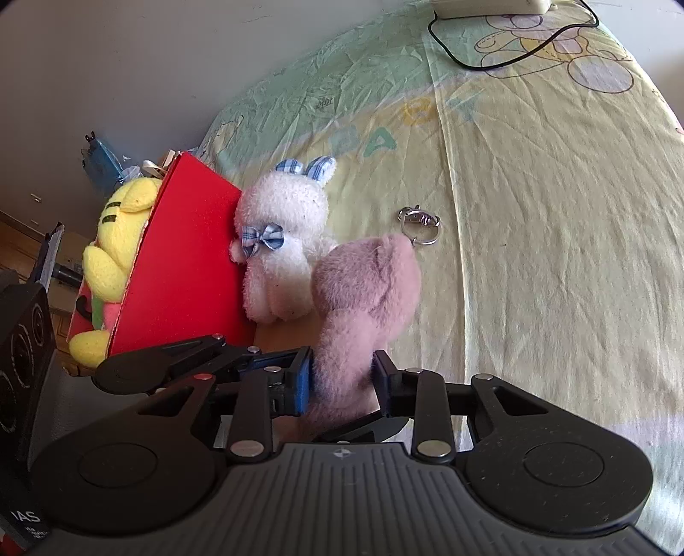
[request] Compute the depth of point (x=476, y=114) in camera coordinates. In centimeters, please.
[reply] 23.1 centimeters
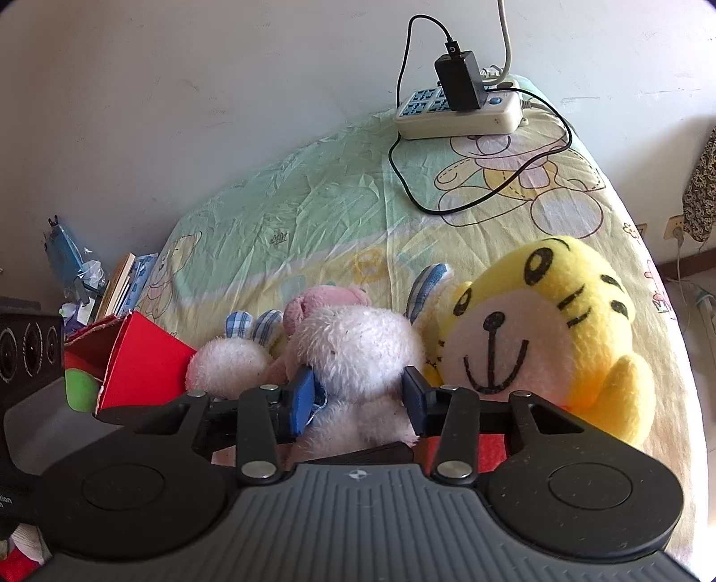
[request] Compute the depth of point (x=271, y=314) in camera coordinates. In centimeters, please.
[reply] 32.1 centimeters
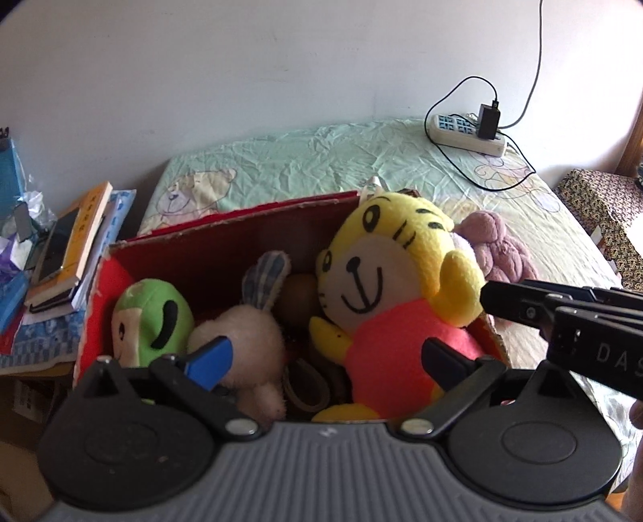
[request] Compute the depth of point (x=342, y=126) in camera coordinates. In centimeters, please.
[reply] 60.4 centimeters
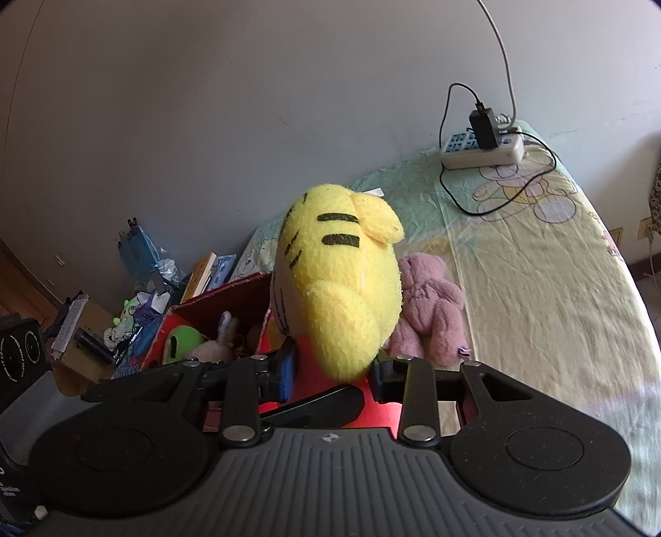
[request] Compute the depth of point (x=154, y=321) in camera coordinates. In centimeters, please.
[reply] 90.3 centimeters
